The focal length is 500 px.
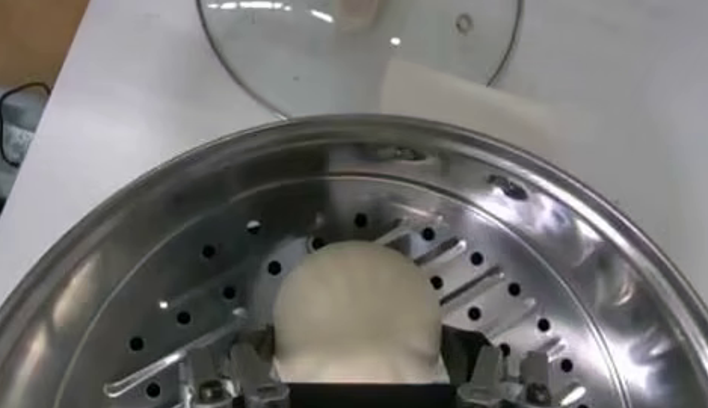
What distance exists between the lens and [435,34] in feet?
1.436

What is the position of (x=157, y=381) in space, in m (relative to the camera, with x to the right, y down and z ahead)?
(-0.093, 0.084, 0.227)

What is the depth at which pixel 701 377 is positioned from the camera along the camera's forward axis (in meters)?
0.189

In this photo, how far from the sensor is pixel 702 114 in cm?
45.7

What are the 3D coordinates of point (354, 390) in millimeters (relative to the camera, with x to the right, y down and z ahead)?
(0, 61, 159)

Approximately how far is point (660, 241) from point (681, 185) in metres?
0.055

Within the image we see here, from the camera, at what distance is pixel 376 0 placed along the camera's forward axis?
401 millimetres

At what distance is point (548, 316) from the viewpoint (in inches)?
9.90

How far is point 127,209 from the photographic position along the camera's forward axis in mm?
172

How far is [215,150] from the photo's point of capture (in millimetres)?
177

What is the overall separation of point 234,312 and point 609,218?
16.9 cm

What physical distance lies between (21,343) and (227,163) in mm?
98

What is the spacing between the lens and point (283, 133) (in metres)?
0.182

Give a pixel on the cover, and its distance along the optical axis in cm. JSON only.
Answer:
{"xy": [284, 29], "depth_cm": 42.4}

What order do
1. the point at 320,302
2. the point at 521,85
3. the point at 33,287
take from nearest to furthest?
1. the point at 33,287
2. the point at 320,302
3. the point at 521,85

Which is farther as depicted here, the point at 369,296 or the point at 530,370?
the point at 369,296

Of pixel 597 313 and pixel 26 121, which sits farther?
pixel 26 121

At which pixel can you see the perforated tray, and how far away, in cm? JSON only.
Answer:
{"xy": [73, 318], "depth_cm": 20.5}

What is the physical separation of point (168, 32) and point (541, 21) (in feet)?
1.077
